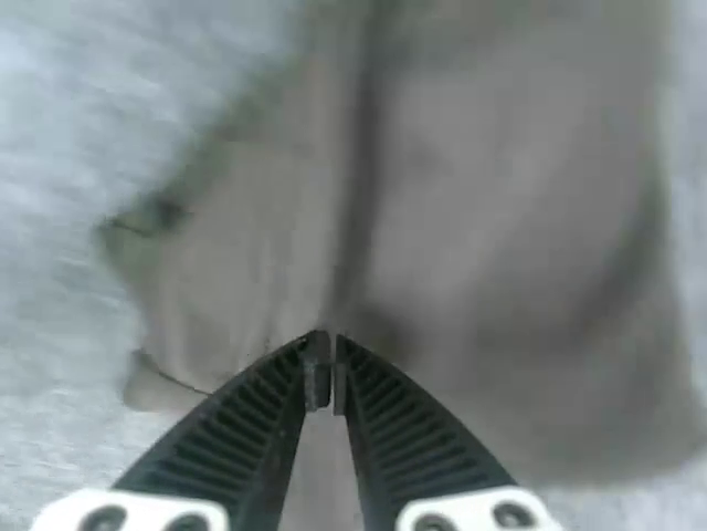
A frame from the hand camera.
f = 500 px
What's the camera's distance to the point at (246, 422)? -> Approximately 9.7 centimeters.
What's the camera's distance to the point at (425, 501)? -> Approximately 8.0 centimeters.
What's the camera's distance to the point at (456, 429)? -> Approximately 9.6 centimeters.
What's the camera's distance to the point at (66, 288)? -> Approximately 16.2 centimeters.
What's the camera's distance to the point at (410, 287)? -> Approximately 15.6 centimeters.
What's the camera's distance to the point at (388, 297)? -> Approximately 15.7 centimeters.
